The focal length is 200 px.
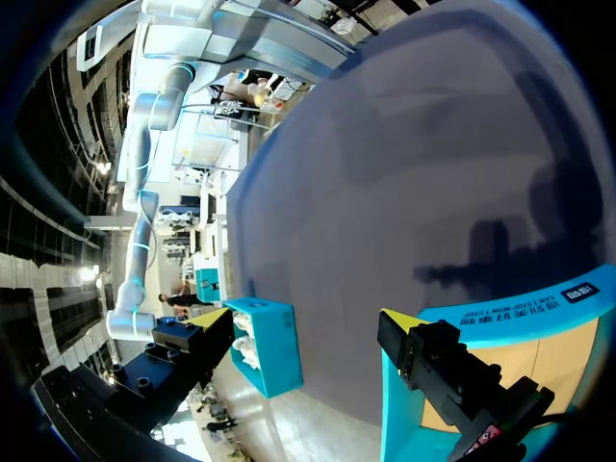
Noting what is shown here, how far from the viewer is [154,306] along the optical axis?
5755 millimetres

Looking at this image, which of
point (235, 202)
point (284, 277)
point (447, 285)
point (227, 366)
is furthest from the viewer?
point (227, 366)

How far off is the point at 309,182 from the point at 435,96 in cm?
38.6

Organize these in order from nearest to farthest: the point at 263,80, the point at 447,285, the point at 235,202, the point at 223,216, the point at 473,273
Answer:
the point at 473,273 → the point at 447,285 → the point at 235,202 → the point at 223,216 → the point at 263,80

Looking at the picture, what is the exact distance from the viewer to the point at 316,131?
51.8 cm

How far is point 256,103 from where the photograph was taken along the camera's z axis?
2.206 m

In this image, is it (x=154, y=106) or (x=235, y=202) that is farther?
(x=235, y=202)

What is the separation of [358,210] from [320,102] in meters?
0.351

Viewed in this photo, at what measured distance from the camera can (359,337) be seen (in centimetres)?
39.3

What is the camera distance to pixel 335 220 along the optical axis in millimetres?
464

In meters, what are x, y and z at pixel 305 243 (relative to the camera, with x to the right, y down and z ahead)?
(-0.002, 0.022, 0.551)

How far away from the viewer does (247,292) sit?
0.906 meters

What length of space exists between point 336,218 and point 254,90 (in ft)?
8.287

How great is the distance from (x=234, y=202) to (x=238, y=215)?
0.391 feet

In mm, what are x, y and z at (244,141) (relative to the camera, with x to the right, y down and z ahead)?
(-1049, -1622, 3106)

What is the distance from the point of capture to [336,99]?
1.479ft

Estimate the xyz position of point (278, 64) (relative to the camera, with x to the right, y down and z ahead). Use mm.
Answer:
(-123, -762, 657)

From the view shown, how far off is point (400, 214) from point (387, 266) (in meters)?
0.098

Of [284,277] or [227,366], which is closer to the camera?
[284,277]

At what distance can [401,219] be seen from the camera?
1.084ft

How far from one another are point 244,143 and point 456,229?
11.442ft

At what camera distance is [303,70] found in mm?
692

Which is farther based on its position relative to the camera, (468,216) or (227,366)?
(227,366)
